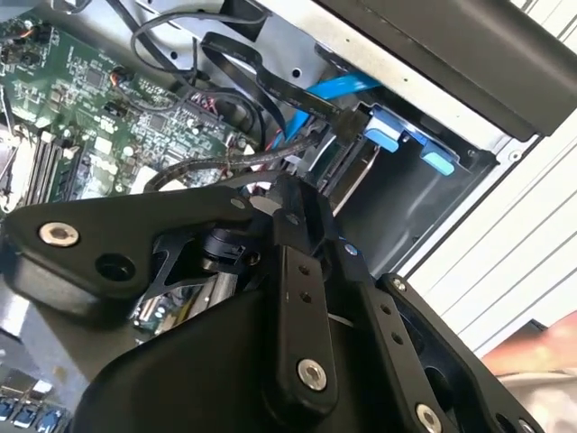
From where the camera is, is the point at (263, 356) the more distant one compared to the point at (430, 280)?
No
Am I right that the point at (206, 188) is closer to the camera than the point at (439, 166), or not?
Yes
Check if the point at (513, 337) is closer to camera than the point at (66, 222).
No
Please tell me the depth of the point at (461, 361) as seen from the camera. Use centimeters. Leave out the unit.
9.3
